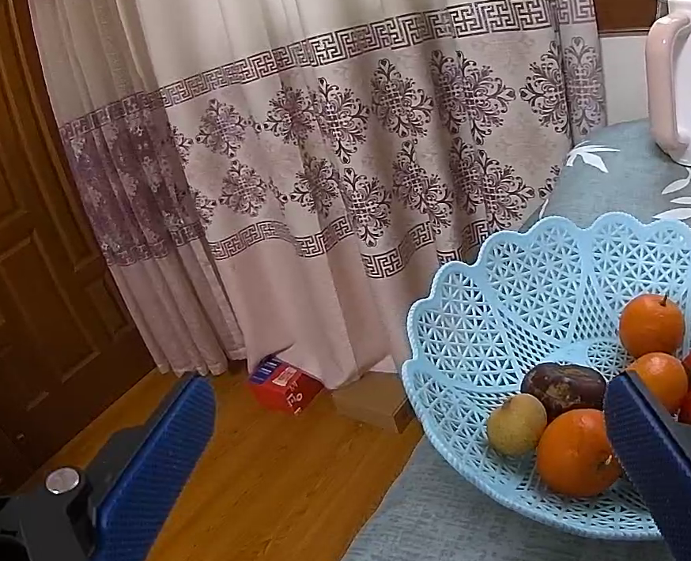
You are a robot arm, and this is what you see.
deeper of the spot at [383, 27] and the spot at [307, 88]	the spot at [307, 88]
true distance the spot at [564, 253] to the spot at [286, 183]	79.1 centimetres
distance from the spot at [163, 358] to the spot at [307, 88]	113.3 centimetres
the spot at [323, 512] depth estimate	102.6 centimetres
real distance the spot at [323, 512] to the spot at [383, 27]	98.9 centimetres
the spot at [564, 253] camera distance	28.3 centimetres
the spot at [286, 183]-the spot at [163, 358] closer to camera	the spot at [286, 183]
